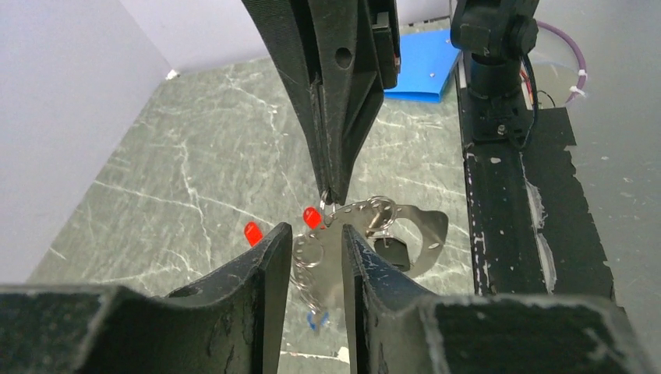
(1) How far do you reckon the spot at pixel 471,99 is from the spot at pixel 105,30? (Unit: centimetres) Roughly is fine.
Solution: 77
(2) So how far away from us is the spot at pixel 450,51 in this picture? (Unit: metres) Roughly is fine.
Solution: 0.54
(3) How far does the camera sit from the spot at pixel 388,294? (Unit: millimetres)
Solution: 73
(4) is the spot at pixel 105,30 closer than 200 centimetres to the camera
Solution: Yes.
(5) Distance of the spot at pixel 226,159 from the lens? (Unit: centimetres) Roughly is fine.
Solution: 59
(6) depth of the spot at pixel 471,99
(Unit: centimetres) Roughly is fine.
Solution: 47
